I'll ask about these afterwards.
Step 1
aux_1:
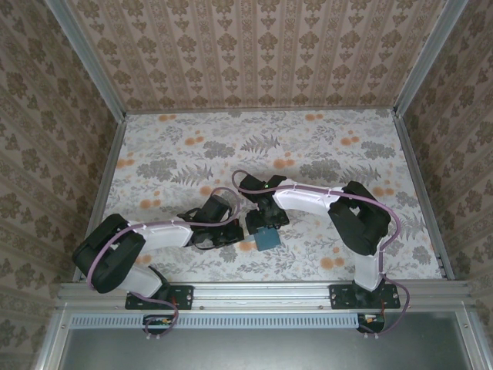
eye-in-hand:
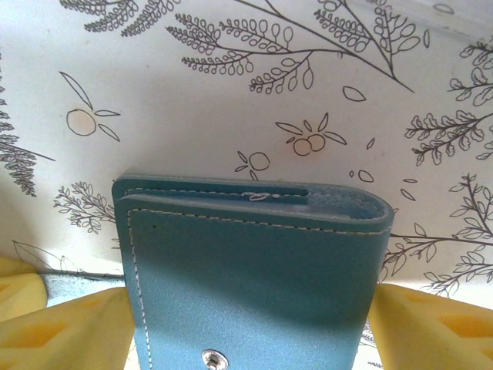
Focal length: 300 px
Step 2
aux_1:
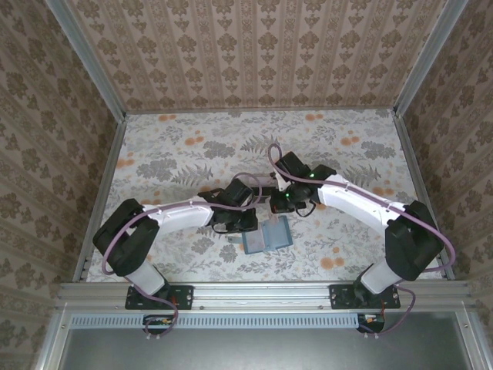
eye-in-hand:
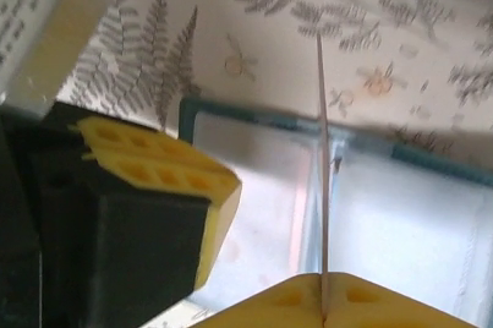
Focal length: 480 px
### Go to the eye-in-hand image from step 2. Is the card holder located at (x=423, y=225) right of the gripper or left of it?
right

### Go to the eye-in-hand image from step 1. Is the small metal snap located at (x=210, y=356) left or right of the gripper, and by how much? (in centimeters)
left 1.3

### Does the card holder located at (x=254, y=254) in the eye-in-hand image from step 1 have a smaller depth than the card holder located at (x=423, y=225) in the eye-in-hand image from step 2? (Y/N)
Y

